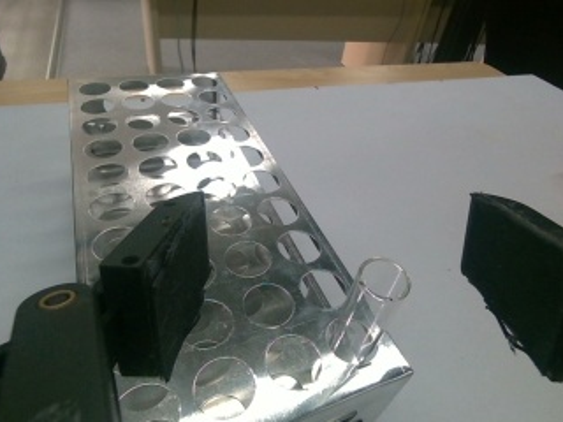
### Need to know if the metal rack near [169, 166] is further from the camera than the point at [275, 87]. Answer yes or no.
no

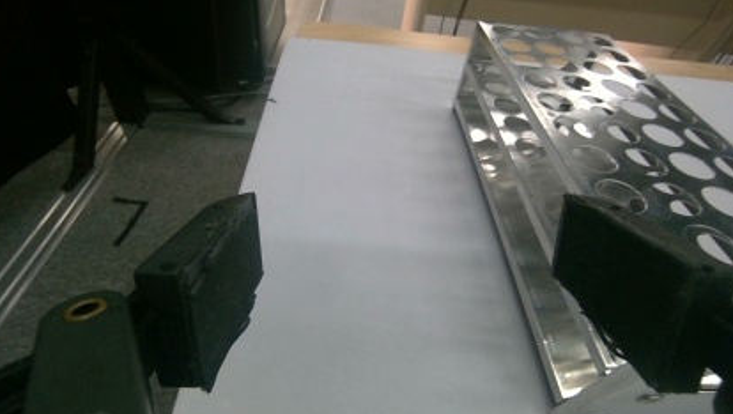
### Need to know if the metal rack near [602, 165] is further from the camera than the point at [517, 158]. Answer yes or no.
no

